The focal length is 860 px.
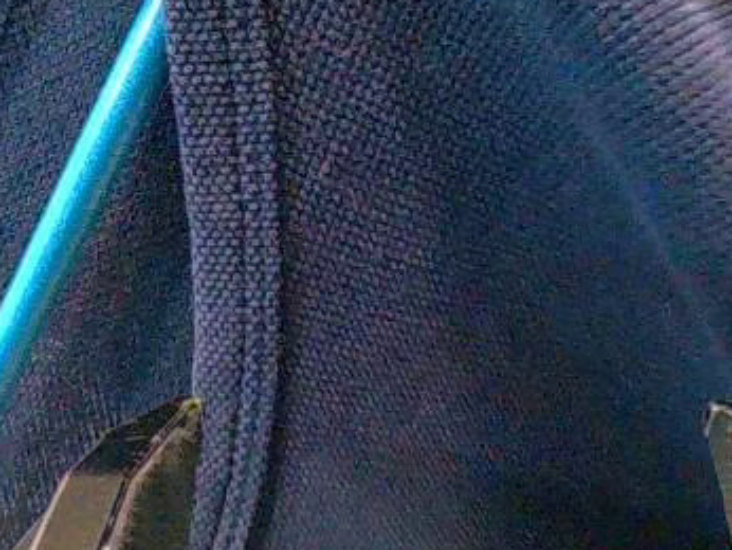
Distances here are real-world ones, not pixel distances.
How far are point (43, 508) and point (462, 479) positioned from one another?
5.4cm

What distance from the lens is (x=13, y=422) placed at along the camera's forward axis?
0.333ft

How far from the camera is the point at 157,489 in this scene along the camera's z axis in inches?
3.35

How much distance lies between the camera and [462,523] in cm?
11.8

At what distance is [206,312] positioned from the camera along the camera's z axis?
0.316 feet

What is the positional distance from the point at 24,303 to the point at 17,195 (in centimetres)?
1.4

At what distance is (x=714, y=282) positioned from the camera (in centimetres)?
9.3

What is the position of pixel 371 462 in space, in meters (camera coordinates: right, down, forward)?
(0.001, 0.025, 0.113)

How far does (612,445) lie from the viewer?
113 mm

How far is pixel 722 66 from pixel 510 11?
0.070 ft

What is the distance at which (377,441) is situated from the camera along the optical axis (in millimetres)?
112

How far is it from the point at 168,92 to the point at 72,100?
0.042 ft

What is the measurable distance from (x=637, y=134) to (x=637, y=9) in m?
0.012

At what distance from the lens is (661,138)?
0.281 feet

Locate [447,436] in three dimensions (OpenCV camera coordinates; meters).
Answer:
(0.011, 0.022, 0.115)

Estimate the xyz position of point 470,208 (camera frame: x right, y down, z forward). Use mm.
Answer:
(12, -8, 101)

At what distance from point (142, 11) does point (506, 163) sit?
1.71 inches

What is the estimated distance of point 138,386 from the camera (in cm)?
10.7
